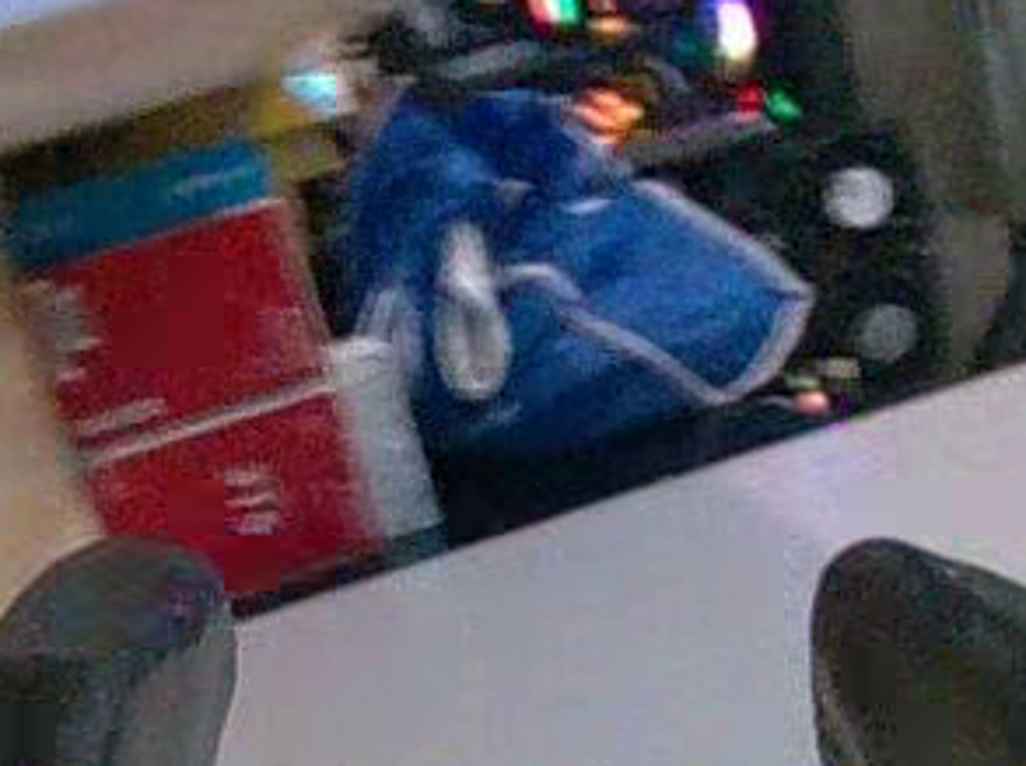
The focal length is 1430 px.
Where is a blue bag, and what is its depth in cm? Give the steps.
Location: (569, 306)
Opposite edges: (356, 178), (692, 411)
Size in the image = sqrt((692 - 356)^2 + (411 - 178)^2) = 409 px
Actual size: about 25.6 cm
Depth = focal length * actual size / size in the image = 1430 * 25.6 / 409 = 89.5 cm
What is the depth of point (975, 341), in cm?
106.9
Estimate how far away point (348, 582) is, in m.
0.82
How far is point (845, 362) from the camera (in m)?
1.09
